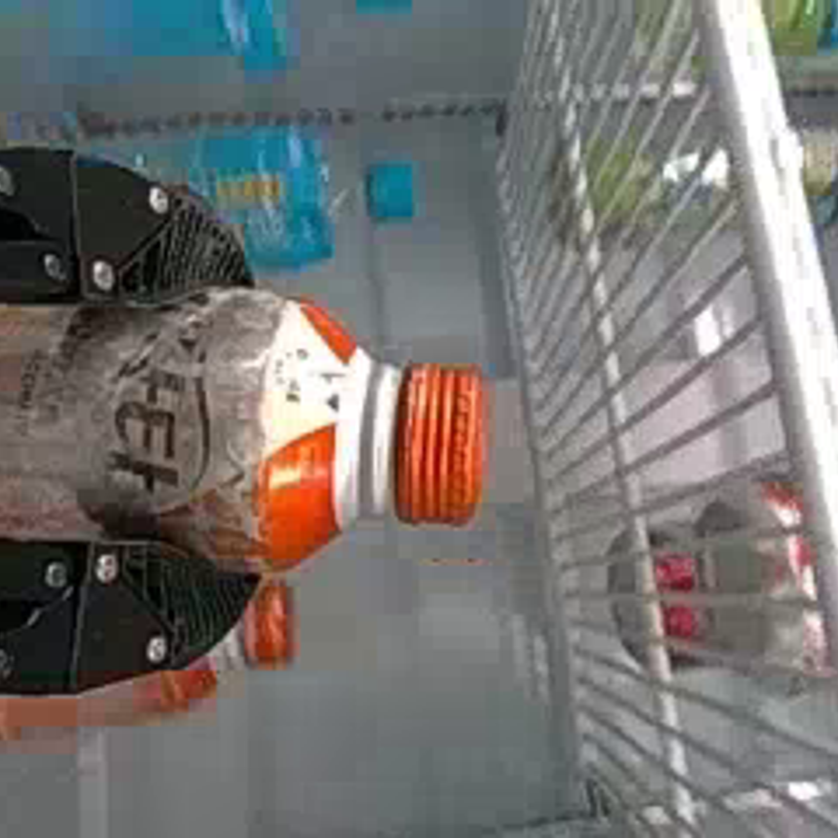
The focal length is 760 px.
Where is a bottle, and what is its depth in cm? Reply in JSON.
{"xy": [197, 424], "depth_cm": 12.8}
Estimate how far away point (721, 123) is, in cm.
18.2
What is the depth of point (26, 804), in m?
0.376
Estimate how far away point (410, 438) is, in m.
0.136
